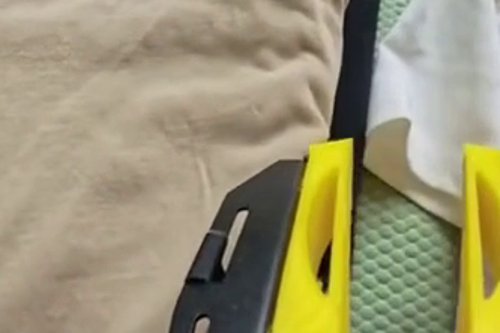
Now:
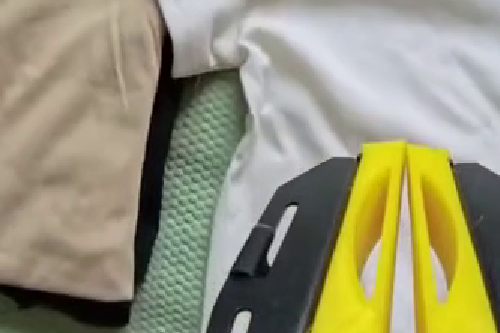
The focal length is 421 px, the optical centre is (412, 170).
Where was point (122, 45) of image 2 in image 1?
hidden
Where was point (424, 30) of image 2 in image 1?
out of view
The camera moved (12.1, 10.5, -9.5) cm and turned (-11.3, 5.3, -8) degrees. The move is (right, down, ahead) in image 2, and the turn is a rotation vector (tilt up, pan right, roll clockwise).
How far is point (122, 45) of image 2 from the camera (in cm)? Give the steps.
Same point in image 1: hidden, so can't triangulate
Depth by eye ≈ 24.7 cm
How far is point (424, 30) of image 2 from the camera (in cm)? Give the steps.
Same point in image 1: out of view, so can't triangulate
Depth by eye ≈ 38.9 cm
